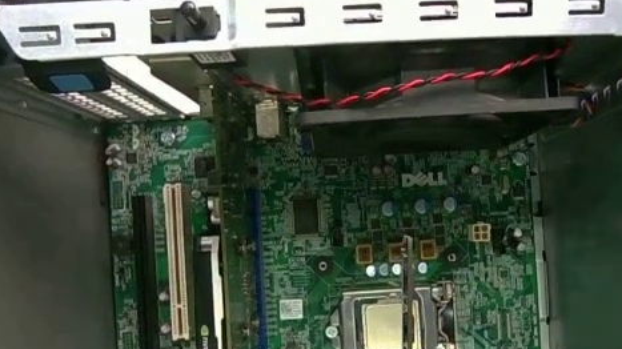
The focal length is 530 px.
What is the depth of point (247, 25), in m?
0.149
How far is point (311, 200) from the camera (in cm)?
30.5
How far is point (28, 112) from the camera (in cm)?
23.5
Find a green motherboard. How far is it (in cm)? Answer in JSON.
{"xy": [312, 231], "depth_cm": 30.4}
